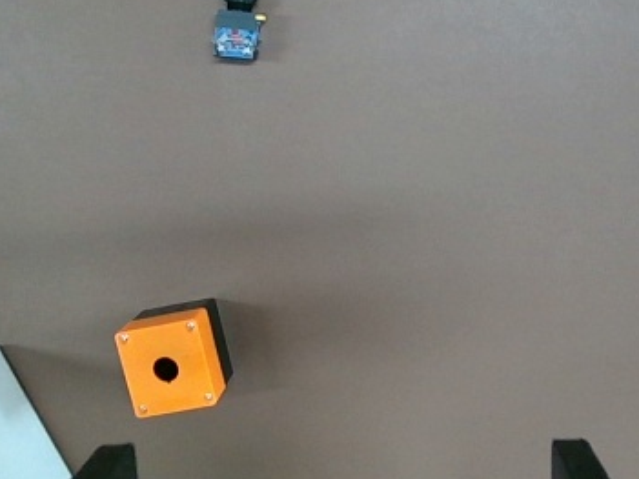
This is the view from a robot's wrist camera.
6 centimeters of clearance, enough for the orange cube?
Answer: No.
In this picture, how far from the camera is the orange cube?
Answer: The orange cube sits about 59.2 centimeters away.
